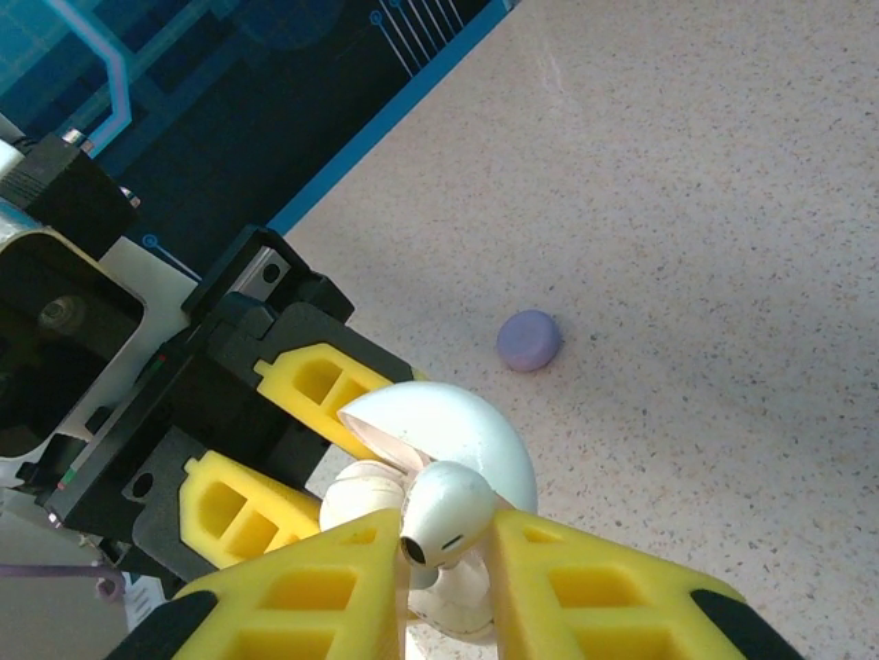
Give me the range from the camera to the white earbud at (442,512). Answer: ~7.9 cm
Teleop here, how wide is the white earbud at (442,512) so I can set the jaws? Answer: ~1.6 cm
